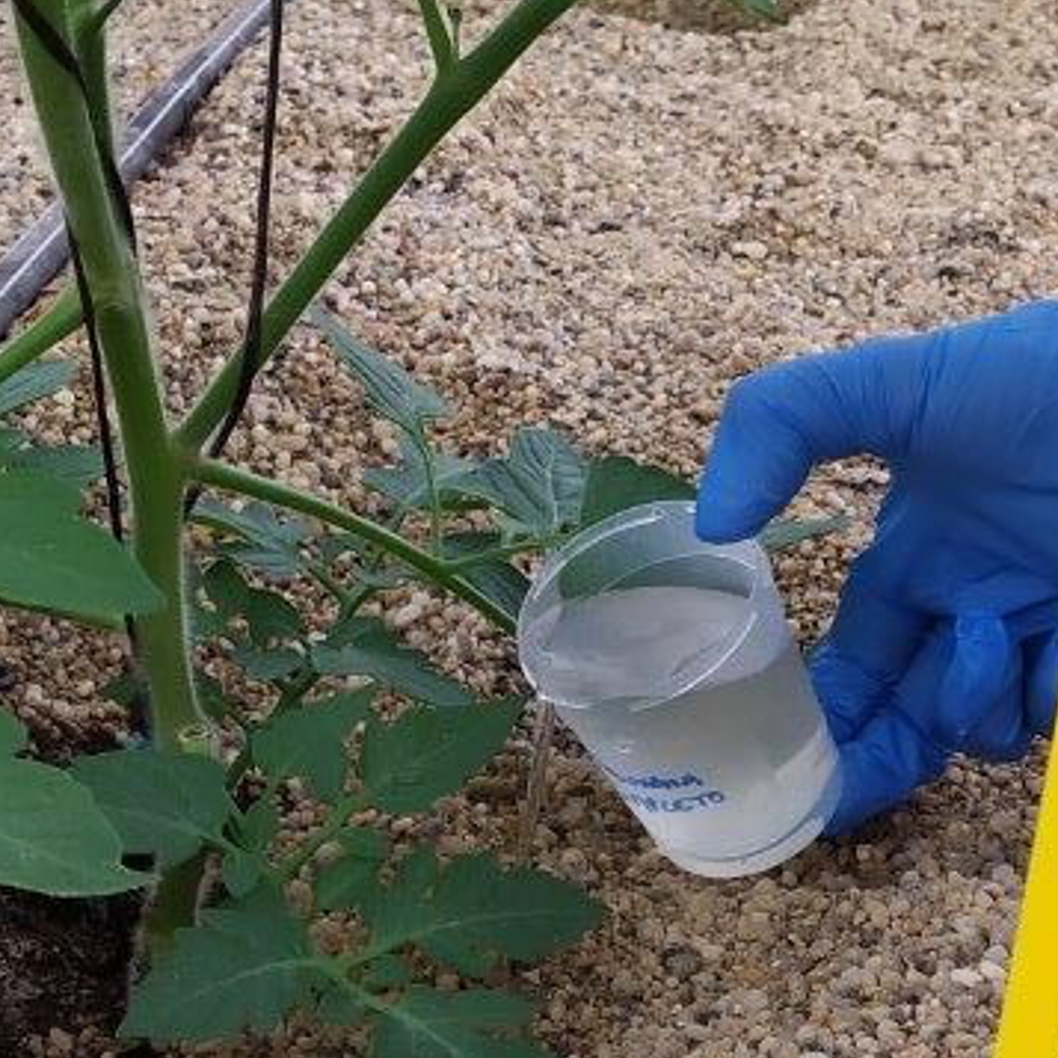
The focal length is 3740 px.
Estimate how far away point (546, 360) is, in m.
0.908
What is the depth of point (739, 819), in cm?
71.5
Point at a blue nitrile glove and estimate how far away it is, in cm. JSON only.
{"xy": [1012, 517], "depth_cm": 76.5}
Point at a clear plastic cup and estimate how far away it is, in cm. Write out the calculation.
Position in the image: (683, 689)
Endpoints: (588, 529), (786, 857)
Apparent size = sqrt((786 - 588)^2 + (857 - 529)^2) = 383 px
Real size ≈ 7.3 cm
Distance = focal length * real size / apparent size = 3740 * 7.3 / 383 = 71.3 cm
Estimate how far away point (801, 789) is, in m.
0.721
